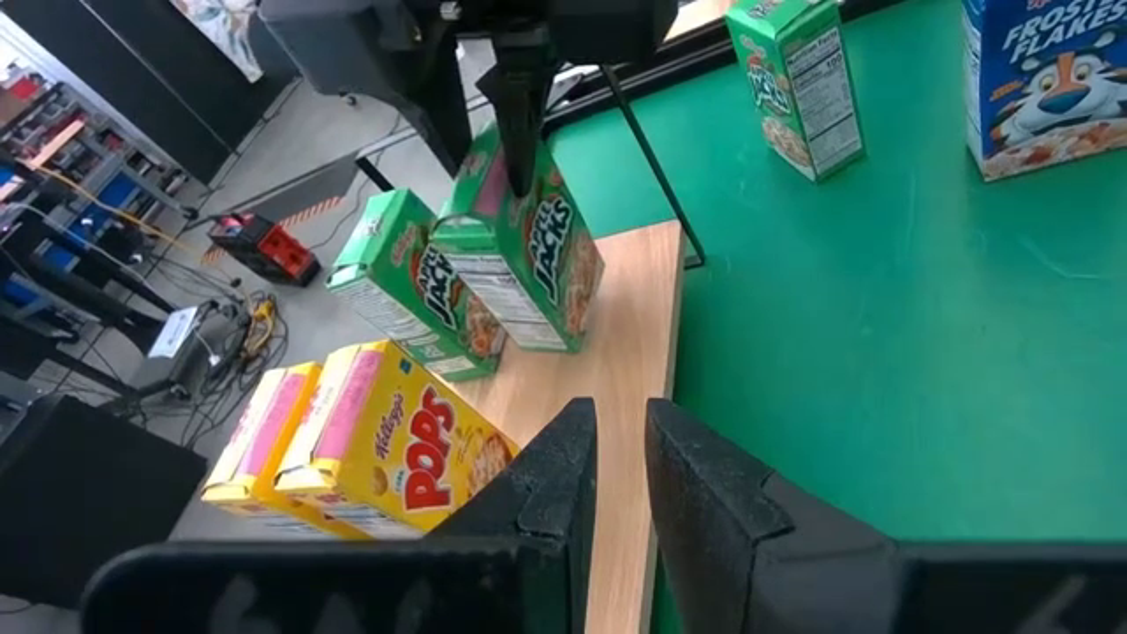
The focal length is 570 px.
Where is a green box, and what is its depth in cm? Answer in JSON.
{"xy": [393, 279], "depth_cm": 34.1}
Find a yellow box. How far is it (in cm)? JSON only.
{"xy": [240, 492], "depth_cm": 25.6}
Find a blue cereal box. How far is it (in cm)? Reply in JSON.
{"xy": [1046, 44], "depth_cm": 28.1}
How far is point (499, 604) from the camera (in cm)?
3.6
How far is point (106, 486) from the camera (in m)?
1.927
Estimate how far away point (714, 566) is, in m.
0.069
